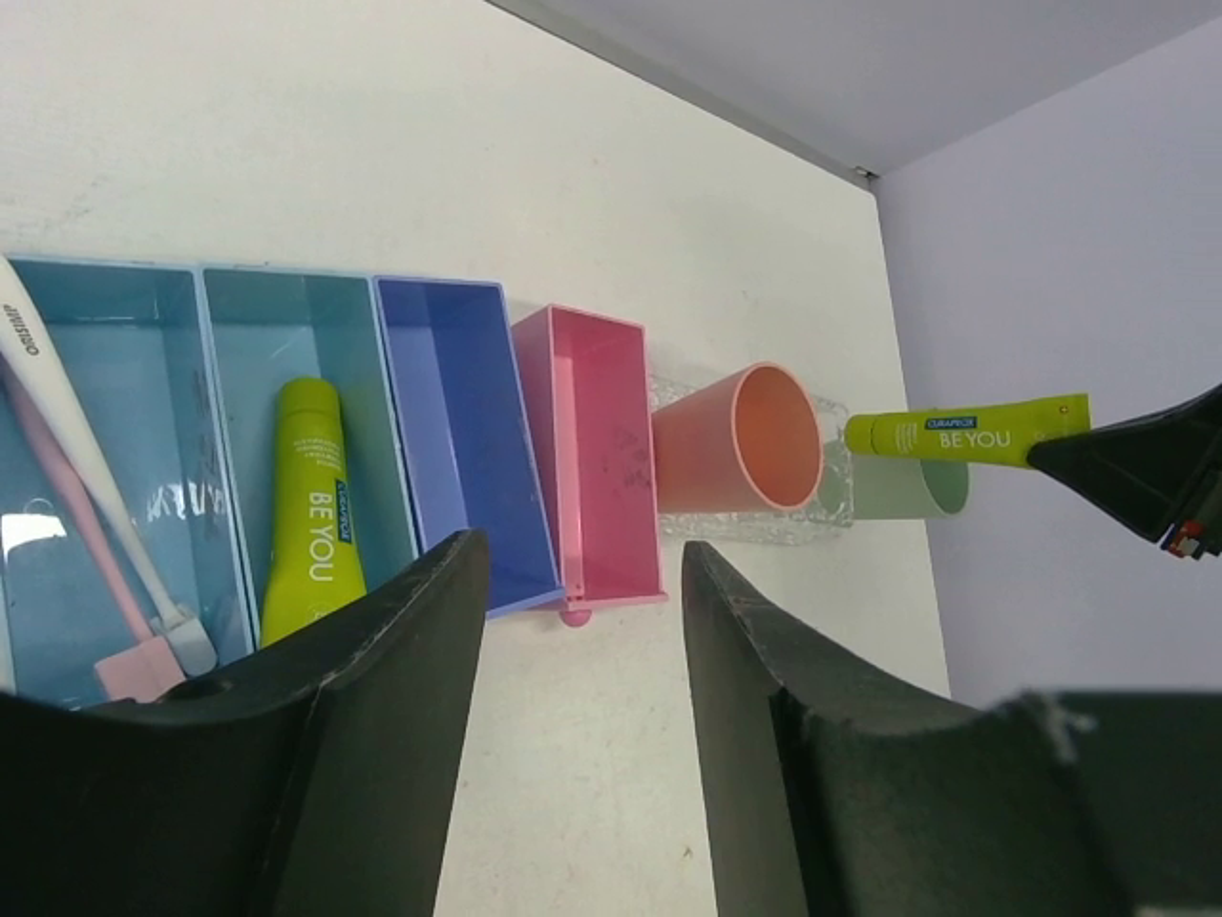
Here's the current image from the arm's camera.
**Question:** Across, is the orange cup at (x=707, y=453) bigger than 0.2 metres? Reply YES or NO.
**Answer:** NO.

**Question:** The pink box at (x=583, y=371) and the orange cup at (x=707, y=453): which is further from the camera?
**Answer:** The pink box is the farther one.

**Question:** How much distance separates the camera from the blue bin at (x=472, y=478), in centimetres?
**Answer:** Roughly 42.8 centimetres from the viewpoint.

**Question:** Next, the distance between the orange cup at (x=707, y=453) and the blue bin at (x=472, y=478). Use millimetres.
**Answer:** ~133 millimetres

